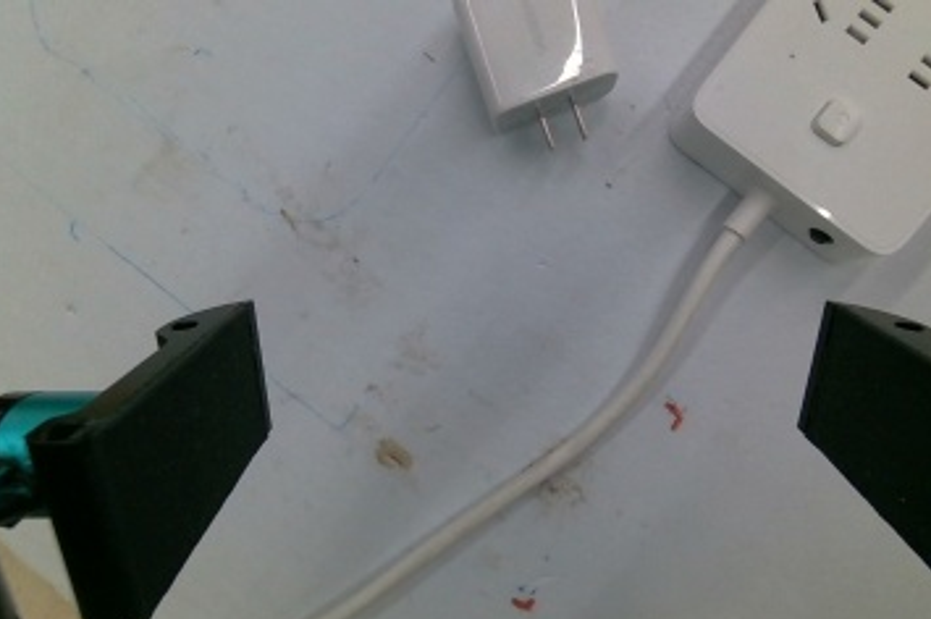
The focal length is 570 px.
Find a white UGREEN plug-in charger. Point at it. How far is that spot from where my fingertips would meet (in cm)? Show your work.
Where the fingertips would meet: pixel (531, 352), depth ≈ 11.4 cm
White UGREEN plug-in charger: pixel (538, 48), depth ≈ 19.8 cm
Forward = object depth - fingertip depth = 19.8 - 11.4 = 8.4 cm
Right of the fingertips ≈ 1.0 cm
Down from the fingertips ≈ -10.1 cm
Straight-line distance = √(forward² + right² + down²) = √(8.4² + 1.0² + (-10.1)²) = 13.2 cm
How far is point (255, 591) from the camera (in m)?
0.23
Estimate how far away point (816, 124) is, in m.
0.19
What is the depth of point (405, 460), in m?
0.23
